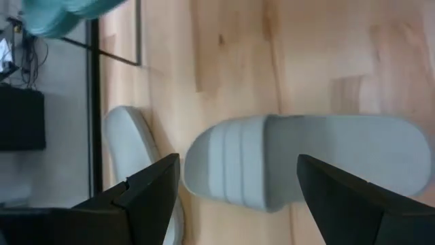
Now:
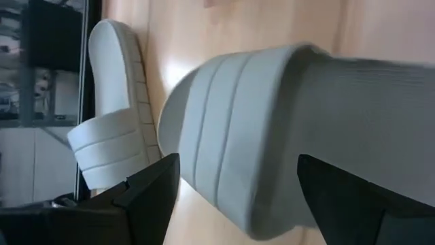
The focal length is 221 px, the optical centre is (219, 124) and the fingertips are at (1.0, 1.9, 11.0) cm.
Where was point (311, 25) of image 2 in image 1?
[265, 101]
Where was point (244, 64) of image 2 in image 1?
[242, 124]
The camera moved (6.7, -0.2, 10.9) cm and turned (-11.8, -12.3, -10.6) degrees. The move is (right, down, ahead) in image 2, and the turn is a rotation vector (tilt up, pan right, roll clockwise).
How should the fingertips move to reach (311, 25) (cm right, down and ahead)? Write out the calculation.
Match in image 1: (265, 101)
Lens distortion: small
Without the rotation = (265, 101) rotated by (11.8, 12.3, 10.6) degrees = (329, 65)
Parallax in y = 65 − 25 = 40 px
Pixels from centre = 65 − 124 = -59 px
Depth = (focal length × move down − pixels from centre × move ahead) / parallax = (221 × (-0.2) − (-59) × 10.9) / 40 = (-44.2 − (-643.1)) / 40 = 598.9 / 40 = 15.0 cm
Right of the camera = (x − centre x) × depth / focal length = (311 − 219) × 15.0 / 221 = 6.2 cm
Down from the camera = (y − centre y) × depth / focal length = (25 − 124) × 15.0 / 221 = -6.7 cm
Offset = (right, down, depth) − fingertips = (6.2, -6.7, 15.0) − (1.0, 1.9, 11.0) = (5.2, -8.6, 4.0) cm
Would the fingertips close on that exact spot? no
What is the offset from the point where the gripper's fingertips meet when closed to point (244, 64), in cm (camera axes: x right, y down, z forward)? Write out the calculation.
Match in image 1: (242, 124)
Lens distortion: small
Without the rotation = (242, 124) rotated by (11.8, 12.3, 10.6) degrees = (297, 86)
Parallax in x = 297 − 244 = 53 px
Pixels from centre = 297 − 219 = 78 px
Depth = (focal length × move right − pixels from centre × move ahead) / parallax = (221 × 6.7 − 78 × 10.9) / 53 = (1480.7 − 850.2) / 53 = 630.5 / 53 = 11.9 cm
Right of the camera = (x − centre x) × depth / focal length = (244 − 219) × 11.9 / 221 = 1.3 cm
Down from the camera = (y − centre y) × depth / focal length = (64 − 124) × 11.9 / 221 = -3.2 cm
Offset = (right, down, depth) − fingertips = (1.3, -3.2, 11.9) − (1.0, 1.9, 11.0) = (0.3, -5.1, 0.9) cm
Would the fingertips close on that exact spot? no
